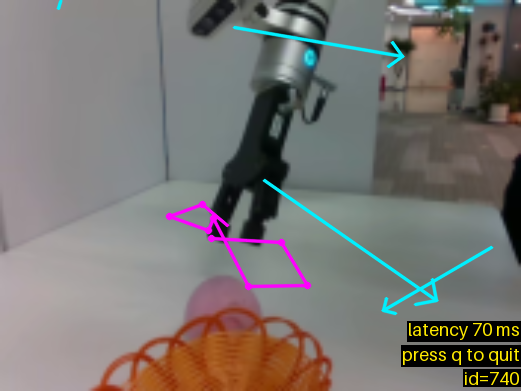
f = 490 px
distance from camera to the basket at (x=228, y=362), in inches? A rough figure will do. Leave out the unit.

13

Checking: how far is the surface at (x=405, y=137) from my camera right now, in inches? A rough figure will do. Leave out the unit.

171

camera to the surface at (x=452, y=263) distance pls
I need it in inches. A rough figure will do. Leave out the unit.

22

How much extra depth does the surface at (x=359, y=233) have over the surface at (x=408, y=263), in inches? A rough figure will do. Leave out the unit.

4

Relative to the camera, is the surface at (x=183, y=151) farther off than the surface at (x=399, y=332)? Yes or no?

Yes

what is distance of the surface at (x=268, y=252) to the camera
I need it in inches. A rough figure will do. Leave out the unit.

23

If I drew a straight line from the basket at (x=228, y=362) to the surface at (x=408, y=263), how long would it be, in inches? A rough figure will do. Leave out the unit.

11

